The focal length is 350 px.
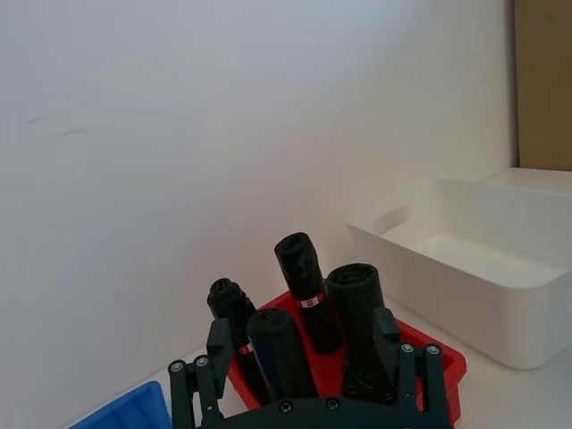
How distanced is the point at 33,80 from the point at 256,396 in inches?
16.96

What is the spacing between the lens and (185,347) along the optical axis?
1.732ft

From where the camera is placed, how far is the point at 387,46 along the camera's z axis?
61.4 cm

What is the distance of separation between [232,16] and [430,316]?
1.559 feet

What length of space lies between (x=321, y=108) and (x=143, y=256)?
35.0 cm

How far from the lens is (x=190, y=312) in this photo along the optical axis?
0.522m

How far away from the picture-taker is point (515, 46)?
30.86 inches

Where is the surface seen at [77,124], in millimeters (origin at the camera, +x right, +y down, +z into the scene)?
(-249, -101, 413)

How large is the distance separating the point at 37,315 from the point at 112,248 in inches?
4.48

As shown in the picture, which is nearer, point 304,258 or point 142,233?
point 304,258

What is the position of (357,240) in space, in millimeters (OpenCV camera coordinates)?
(104, 46, 526)

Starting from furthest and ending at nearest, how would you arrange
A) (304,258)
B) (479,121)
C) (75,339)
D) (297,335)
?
1. (479,121)
2. (75,339)
3. (304,258)
4. (297,335)

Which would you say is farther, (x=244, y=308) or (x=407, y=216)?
(x=407, y=216)

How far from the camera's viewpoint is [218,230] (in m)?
0.521

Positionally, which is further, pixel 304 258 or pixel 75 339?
pixel 75 339

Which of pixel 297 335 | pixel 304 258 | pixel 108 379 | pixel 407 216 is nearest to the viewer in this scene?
pixel 297 335

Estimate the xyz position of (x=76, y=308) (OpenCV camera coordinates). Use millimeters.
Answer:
(-269, 126, 444)

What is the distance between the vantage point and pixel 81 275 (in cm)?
44.1

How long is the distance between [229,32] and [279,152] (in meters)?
0.181

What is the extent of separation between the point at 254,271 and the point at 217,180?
15.9 cm

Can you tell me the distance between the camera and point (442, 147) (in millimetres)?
725

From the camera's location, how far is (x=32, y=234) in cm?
40.8

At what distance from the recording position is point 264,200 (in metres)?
0.550
